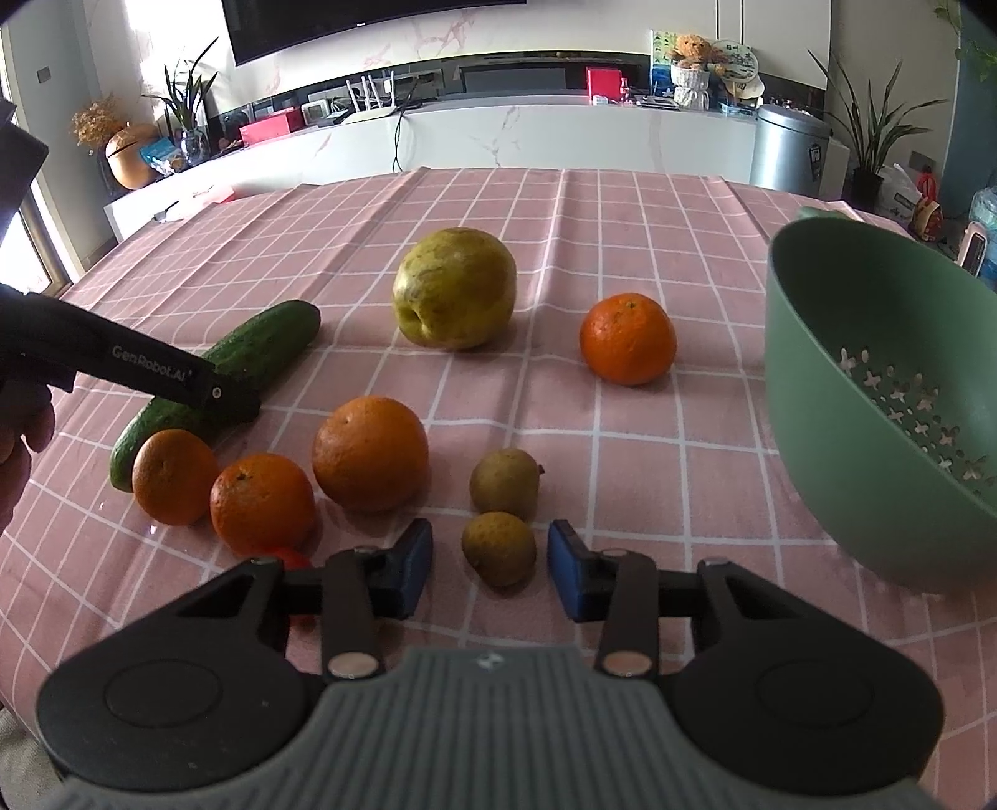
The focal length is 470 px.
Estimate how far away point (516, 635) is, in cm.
14.7
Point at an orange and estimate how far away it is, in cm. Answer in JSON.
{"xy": [372, 448], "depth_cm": 16.3}
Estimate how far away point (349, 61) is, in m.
1.425
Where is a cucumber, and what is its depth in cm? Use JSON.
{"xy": [257, 349], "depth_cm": 23.0}
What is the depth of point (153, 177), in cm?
164.4
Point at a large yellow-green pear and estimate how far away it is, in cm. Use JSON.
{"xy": [455, 282], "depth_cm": 20.8}
